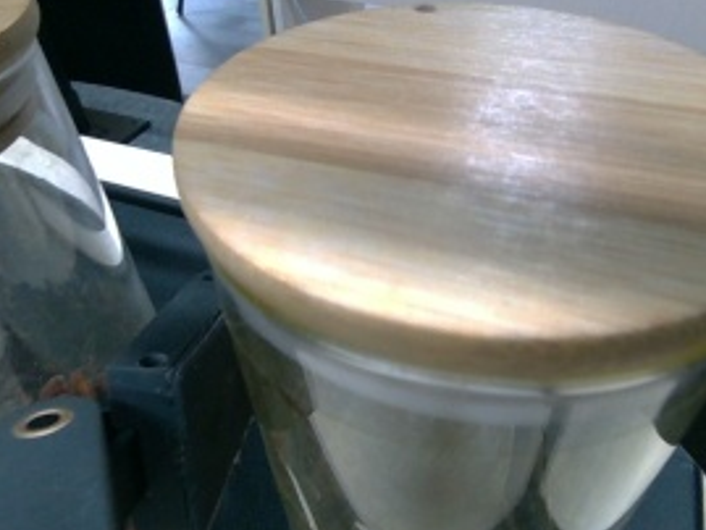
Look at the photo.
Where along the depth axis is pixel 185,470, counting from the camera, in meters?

Close to 0.071m.

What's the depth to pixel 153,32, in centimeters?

Approximately 126.2cm.

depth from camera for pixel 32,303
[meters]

I'd estimate 0.104m.

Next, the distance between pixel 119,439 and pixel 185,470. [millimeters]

It's about 9mm.

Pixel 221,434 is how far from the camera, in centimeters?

Looks like 8.0cm.

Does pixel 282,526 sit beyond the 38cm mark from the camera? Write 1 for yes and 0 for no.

0

